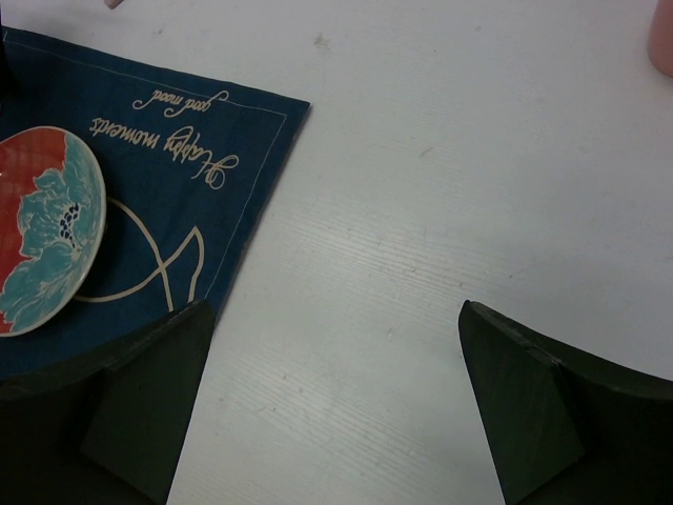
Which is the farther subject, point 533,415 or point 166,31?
point 166,31

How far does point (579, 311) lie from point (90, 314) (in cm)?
41.7

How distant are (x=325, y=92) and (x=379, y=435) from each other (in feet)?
0.955

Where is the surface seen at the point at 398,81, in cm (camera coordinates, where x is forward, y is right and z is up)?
(35.7, 5.6, 14.6)

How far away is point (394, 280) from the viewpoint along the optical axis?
12.77 inches

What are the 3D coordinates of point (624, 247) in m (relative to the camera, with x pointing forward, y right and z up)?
(0.285, 0.203, 0.002)

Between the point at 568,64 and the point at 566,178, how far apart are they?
0.308 ft

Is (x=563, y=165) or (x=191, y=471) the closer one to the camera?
(x=563, y=165)

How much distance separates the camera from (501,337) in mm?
109

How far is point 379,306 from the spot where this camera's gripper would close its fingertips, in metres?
0.180

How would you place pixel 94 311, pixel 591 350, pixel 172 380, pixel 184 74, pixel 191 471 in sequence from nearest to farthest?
pixel 172 380, pixel 591 350, pixel 191 471, pixel 94 311, pixel 184 74

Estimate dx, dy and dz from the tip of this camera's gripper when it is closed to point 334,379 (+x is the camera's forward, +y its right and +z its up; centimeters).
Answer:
(17.3, 0.2, -7.9)

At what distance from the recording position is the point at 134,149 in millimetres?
419

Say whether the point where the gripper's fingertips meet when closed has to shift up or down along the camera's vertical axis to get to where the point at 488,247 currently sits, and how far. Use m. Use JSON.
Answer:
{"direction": "up", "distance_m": 0.023}

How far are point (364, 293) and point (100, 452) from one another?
25.8cm

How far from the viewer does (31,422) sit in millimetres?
63

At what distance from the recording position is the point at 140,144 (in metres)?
0.419

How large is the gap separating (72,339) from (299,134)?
29.0cm

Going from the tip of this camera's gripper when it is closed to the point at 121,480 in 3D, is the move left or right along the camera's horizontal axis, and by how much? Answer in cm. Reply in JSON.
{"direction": "left", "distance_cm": 4.5}

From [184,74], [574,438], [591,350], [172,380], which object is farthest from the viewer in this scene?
[184,74]

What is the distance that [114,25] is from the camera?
1.532 ft

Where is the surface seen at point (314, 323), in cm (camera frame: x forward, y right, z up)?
(33.5, -1.4, -5.9)

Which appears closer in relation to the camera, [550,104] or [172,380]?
[172,380]

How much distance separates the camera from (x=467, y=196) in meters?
0.322

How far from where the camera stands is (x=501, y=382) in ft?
0.361

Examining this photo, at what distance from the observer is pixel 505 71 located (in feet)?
1.093

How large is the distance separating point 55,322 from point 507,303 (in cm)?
41.2
